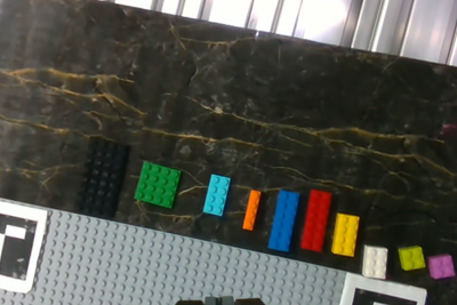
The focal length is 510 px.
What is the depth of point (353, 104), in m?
0.42
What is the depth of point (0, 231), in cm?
42.9
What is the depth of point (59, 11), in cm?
43.2
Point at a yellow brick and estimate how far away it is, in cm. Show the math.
Position in the image: (347, 222)
Edges: (342, 255), (347, 215)
Size in pixels = √((347 − 342)² + (255 − 215)²) = 40 px
Physical size ≈ 3.2 cm
Distance from the camera = focal length × physical size ÷ size in pixels = 510 × 3.2 ÷ 40 = 40.8 cm
